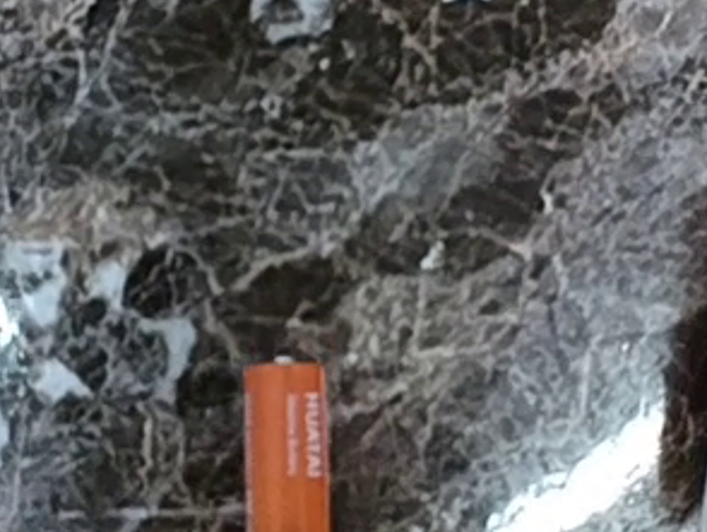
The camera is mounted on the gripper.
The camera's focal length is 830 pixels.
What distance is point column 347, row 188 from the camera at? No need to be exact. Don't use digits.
Four inches

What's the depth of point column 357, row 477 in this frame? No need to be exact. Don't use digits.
Four inches

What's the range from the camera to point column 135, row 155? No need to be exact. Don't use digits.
Four inches

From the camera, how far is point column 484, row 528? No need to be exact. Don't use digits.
Five inches

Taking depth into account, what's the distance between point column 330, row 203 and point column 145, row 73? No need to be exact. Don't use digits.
One inch

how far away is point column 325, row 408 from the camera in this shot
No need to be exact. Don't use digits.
Four inches

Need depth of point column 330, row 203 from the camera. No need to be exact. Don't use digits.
Four inches

